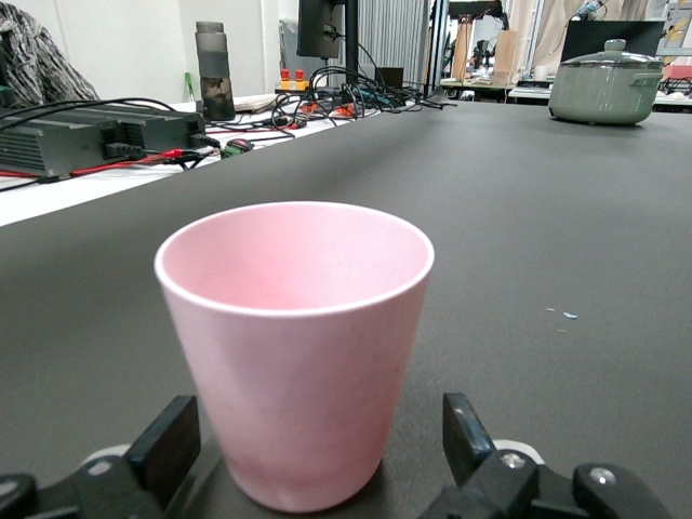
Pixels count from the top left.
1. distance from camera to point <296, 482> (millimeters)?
About 123 millimeters.
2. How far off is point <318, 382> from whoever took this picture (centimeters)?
About 9.9 centimeters.
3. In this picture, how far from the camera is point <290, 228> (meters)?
About 0.148 meters.
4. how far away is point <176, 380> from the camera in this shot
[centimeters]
About 18.7 centimeters.
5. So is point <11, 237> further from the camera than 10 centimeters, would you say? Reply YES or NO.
YES.
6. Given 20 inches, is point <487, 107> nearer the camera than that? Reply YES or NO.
NO.
